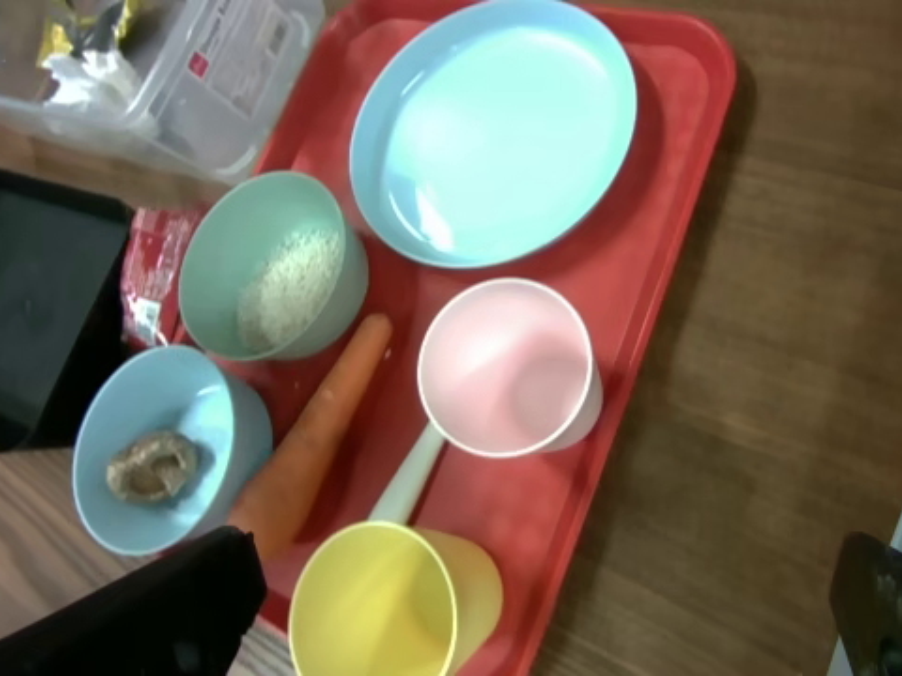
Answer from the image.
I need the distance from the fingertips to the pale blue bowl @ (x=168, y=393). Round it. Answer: Right now, the pale blue bowl @ (x=168, y=393) is 0.38 m from the gripper tips.
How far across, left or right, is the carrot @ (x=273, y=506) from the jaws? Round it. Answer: For the fingers to line up with the carrot @ (x=273, y=506), the hand should shift 0.14 m to the left.
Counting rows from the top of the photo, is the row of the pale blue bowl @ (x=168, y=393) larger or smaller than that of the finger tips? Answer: The row number is smaller for the pale blue bowl @ (x=168, y=393).
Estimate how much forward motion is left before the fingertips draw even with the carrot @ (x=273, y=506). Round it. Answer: Looking down the gripper's axis, the fingertips are behind the carrot @ (x=273, y=506) by 0.19 m.
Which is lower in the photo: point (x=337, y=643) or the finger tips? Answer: In the photo, point (x=337, y=643) appears lower than the finger tips.
